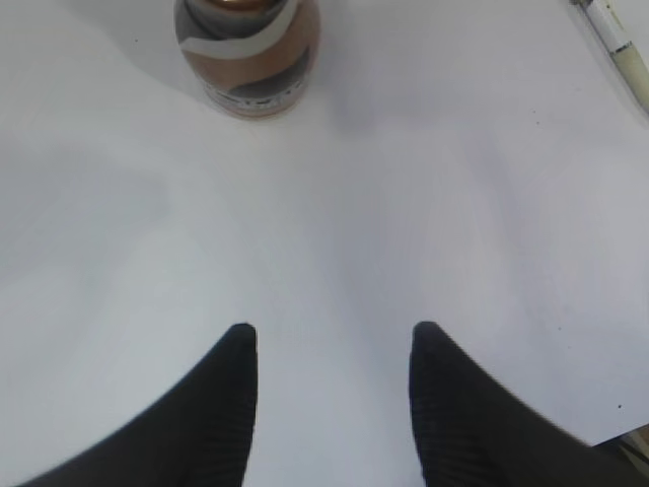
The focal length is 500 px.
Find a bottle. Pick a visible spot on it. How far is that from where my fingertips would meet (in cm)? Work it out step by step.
Where the fingertips would meet: at (335, 358), depth ~ 12.0 cm
Bottle: at (250, 50), depth ~ 17.6 cm
Forward = object depth - fingertip depth = 17.6 - 12.0 = 5.6 cm
Right of the fingertips ~ -2.9 cm
Down from the fingertips ~ -9.4 cm
Straight-line distance = sqrt(forward**2 + right**2 + down**2) = sqrt(5.6**2 + (-2.9)**2 + (-9.4)**2) = 11.3 cm
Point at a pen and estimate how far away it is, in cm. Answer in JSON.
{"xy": [625, 55], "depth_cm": 29.1}
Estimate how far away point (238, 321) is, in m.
0.28
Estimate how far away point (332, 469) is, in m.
0.29
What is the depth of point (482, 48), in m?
0.29
